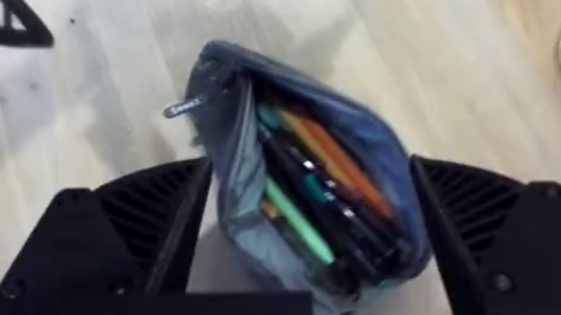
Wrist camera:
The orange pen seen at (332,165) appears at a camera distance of 33 centimetres.
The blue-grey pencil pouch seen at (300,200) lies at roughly 33 centimetres from the camera.
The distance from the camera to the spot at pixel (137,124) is 37 centimetres.
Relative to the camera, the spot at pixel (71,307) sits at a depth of 13 centimetres.
